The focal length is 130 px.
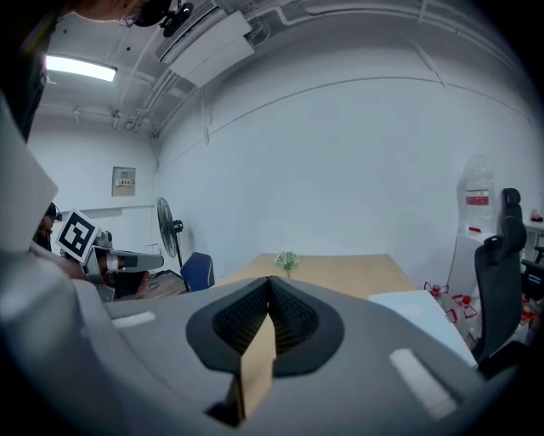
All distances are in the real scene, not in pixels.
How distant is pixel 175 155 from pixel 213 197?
134.5cm

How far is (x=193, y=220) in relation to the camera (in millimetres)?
1638

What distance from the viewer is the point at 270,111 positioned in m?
1.078

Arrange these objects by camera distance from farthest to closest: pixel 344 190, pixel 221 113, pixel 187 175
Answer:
pixel 187 175, pixel 221 113, pixel 344 190

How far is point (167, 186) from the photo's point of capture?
1974 millimetres

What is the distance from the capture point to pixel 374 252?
0.787 meters

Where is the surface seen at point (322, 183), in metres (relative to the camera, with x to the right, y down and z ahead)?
(0.405, -0.249, 0.935)

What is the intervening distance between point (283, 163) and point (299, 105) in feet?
1.993

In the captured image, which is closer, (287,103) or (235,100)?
(287,103)

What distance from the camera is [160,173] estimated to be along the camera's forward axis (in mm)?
2119

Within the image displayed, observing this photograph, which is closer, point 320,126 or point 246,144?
point 320,126

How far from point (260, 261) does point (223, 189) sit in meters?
0.861

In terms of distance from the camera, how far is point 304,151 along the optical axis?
0.976 meters

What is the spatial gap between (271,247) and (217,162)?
113.4 cm

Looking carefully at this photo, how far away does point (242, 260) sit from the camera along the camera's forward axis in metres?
1.308

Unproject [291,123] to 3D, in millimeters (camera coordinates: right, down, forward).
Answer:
(190, -826, 1006)

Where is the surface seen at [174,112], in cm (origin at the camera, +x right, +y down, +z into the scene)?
(-185.7, -201.0, 175.5)

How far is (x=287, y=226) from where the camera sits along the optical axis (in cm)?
107.2

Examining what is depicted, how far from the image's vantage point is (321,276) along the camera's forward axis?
0.679 m

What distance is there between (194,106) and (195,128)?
0.545 metres

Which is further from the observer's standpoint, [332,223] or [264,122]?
[264,122]

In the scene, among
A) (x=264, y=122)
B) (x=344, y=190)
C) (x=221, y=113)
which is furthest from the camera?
(x=221, y=113)

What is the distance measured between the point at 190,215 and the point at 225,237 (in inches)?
28.49
